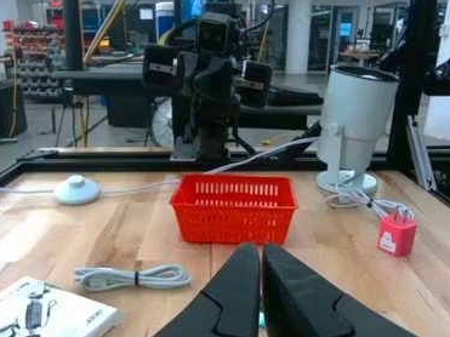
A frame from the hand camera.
To get farther from the red charger, which way should the gripper slide sideways in the camera's view, left or right?
left
If the camera rolled a full turn around its lens axis, which side of the image would the red charger be on, left or right?
right
